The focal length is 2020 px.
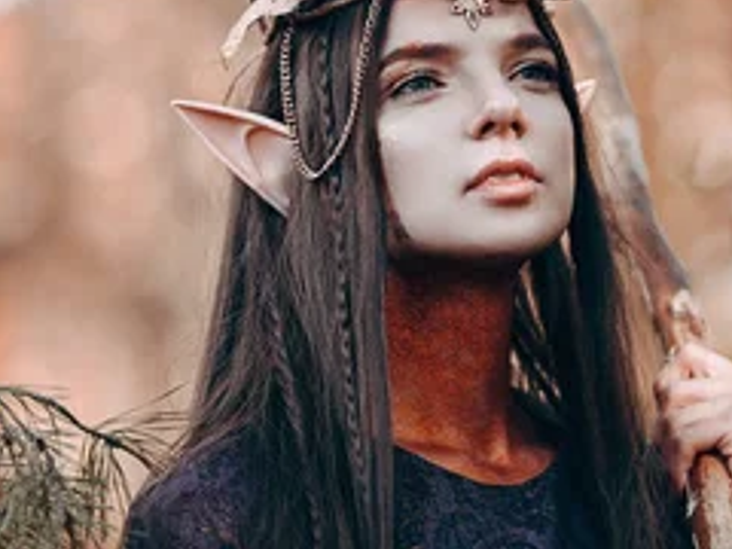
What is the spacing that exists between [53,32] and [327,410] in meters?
16.6

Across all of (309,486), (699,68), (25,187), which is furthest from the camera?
(25,187)

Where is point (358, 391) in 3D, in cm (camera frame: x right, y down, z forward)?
(-1, 14, 242)

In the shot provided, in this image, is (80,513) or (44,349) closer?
(80,513)

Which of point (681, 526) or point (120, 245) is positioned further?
point (120, 245)

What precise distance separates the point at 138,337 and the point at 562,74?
18.1 m

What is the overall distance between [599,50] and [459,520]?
0.75 m

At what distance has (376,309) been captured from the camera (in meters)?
2.45

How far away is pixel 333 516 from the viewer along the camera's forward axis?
2.32 metres

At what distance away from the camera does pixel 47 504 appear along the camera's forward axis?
2.39 m

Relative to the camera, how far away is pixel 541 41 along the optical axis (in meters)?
2.55

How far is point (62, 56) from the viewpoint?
1902cm

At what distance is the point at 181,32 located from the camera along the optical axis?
17101mm

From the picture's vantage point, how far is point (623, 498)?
2542 millimetres

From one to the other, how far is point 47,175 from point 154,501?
59.1 feet

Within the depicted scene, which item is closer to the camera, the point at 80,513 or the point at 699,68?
the point at 80,513

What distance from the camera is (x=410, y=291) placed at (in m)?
2.53

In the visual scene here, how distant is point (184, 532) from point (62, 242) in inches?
725

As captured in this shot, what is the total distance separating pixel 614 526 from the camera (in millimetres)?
2511

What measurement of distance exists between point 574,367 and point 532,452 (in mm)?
155

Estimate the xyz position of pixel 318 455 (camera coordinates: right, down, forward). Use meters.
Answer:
(-0.06, 0.21, 2.39)

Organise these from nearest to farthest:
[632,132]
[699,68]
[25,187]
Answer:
1. [632,132]
2. [699,68]
3. [25,187]

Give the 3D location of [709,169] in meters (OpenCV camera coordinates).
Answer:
(1.03, -0.32, 6.11)
